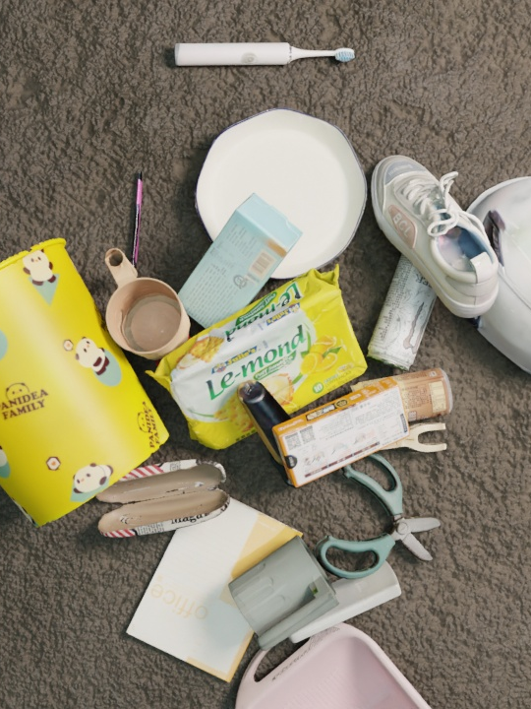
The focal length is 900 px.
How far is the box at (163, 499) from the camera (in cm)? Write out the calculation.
Edge pixels: (97, 524), (228, 494)
True span: about 16.0 cm
Span in pixels = sqrt((228 - 97)^2 + (524 - 494)^2) = 134 px
Distance from the camera = focal length * true span / span in pixels = 900 * 16.0 / 134 = 107.5 cm
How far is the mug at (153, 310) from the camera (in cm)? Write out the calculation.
Edge pixels: (121, 250), (121, 348)
True span: about 11.2 cm
Span in pixels = 348 - 250 = 98 px
Distance from the camera = focal length * true span / span in pixels = 900 * 11.2 / 98 = 102.9 cm
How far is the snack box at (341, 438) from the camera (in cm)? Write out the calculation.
Edge pixels: (281, 458), (403, 405)
True span: about 15.3 cm
Span in pixels = sqrt((403 - 281)^2 + (458 - 405)^2) = 133 px
Distance from the camera = focal length * true span / span in pixels = 900 * 15.3 / 133 = 103.5 cm
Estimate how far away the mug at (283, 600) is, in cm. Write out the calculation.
Edge pixels: (244, 618), (322, 567)
True span: about 10.9 cm
Span in pixels = sqrt((322 - 244)^2 + (618 - 567)^2) = 93 px
Distance from the camera = focal length * true span / span in pixels = 900 * 10.9 / 93 = 105.5 cm
